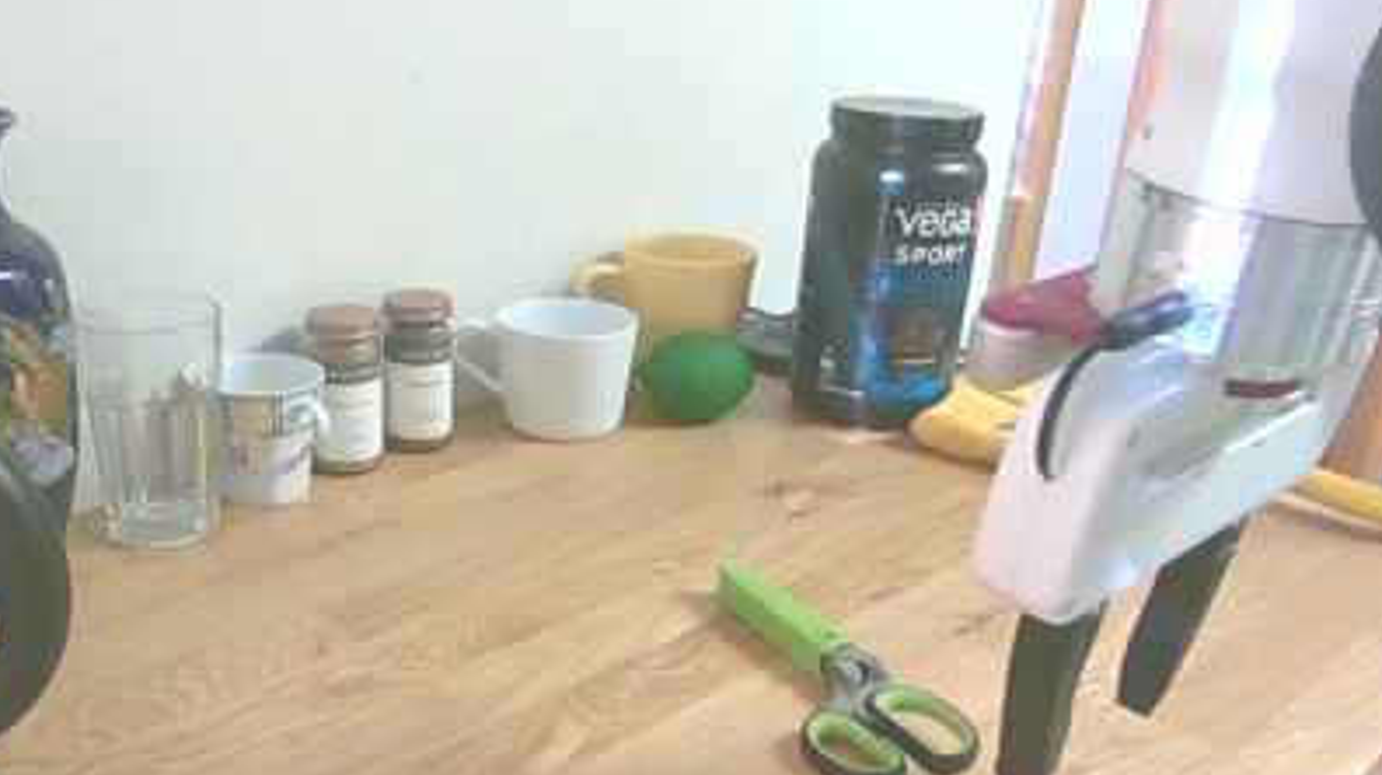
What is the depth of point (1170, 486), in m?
0.437
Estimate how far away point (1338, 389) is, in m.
0.508
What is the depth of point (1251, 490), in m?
0.492
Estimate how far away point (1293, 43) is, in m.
0.376
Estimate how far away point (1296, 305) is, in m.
0.406
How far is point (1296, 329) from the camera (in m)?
0.410
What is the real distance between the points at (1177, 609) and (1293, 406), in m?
0.093
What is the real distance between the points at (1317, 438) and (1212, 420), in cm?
10.5
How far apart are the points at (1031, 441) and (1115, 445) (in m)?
0.025
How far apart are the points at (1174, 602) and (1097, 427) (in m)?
0.175
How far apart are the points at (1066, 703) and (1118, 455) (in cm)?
11.6
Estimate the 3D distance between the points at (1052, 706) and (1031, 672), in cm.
1.4
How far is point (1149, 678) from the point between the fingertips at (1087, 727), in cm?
4.1
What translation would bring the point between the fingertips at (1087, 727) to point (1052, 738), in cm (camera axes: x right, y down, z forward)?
-3.1, -0.3, -4.8
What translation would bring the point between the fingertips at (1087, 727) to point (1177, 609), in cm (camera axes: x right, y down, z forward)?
3.6, -4.8, -0.1
